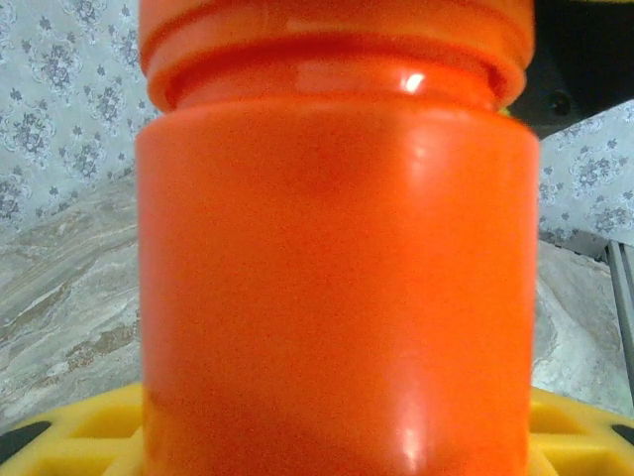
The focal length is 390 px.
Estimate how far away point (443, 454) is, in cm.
4.6
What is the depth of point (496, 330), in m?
0.048
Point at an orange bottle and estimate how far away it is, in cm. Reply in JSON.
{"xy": [338, 185], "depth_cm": 4.3}
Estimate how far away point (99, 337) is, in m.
0.380
